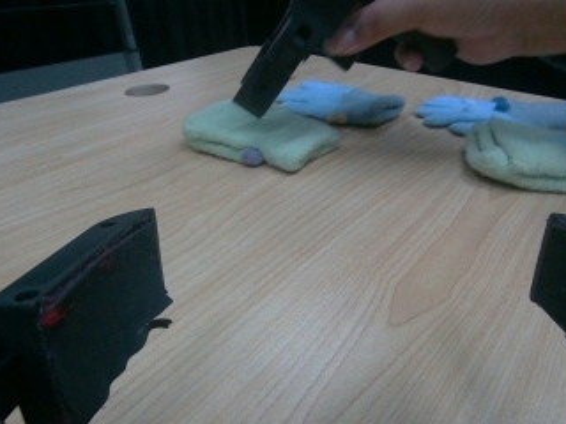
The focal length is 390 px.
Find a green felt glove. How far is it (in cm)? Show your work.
Location: (283, 140)
Endpoints: (185, 123), (338, 147)
Apparent size = √((338 − 185)² + (147 − 123)²) = 155 px
Physical size ≈ 12.0 cm
Distance from the camera = focal length × physical size / apparent size = 390 × 12.0 / 155 = 30.2 cm
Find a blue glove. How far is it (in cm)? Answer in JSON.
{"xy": [338, 103], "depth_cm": 36.4}
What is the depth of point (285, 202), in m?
0.242
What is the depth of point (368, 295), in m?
0.176
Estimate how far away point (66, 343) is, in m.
0.061
